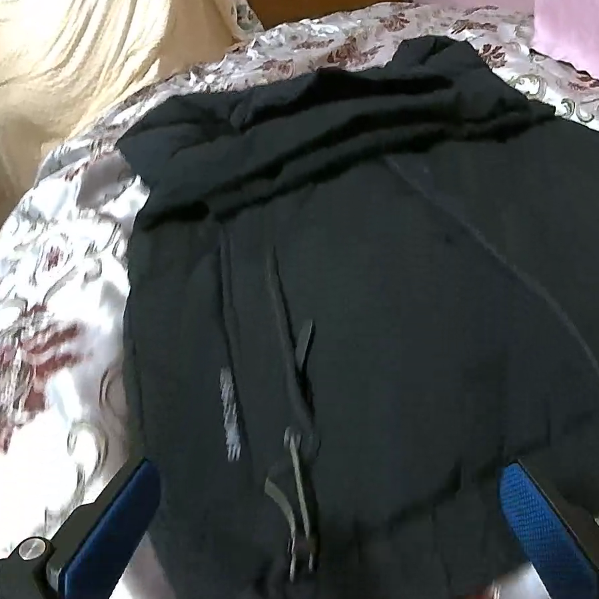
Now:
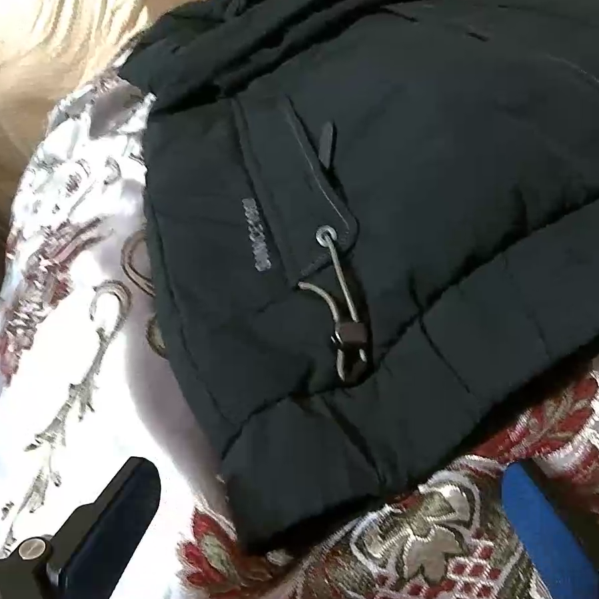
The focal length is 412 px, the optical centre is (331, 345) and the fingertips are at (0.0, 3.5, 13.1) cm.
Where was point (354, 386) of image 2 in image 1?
[301, 583]
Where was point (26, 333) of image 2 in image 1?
out of view
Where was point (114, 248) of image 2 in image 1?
[93, 378]
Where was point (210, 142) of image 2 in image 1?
[194, 286]
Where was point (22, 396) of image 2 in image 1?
out of view
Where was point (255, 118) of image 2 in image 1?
[240, 273]
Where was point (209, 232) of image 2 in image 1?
[186, 398]
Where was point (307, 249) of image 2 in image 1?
[274, 447]
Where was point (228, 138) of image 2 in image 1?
[212, 291]
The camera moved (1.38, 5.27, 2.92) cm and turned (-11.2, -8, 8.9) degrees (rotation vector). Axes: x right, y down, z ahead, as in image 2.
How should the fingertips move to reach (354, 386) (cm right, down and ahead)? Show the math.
In image 1: (301, 583)
Lens distortion: too large to triangulate
Depth: about 12.3 cm
Right of the camera = (x - centre x) * depth / focal length = (354 - 331) * 12.3 / 412 = 0.7 cm
Down from the camera = (y - centre y) * depth / focal length = (386 - 345) * 12.3 / 412 = 1.2 cm
Offset = (right, down, depth) - fingertips = (0.7, 1.2, 12.3) - (0.0, 3.5, 13.1) = (0.7, -2.3, -0.8) cm
Is that point where the fingertips would close? no
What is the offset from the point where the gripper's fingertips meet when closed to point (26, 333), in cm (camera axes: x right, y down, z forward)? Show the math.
In image 1: out of view, so can't triangulate
Depth: about 22.1 cm
Right of the camera: about -20.5 cm
Down from the camera: about -0.8 cm
Offset = (right, down, depth) - fingertips = (-20.5, -0.8, 22.1) - (0.0, 3.5, 13.1) = (-20.5, -4.3, 9.0) cm
Is that point where the fingertips would close? no
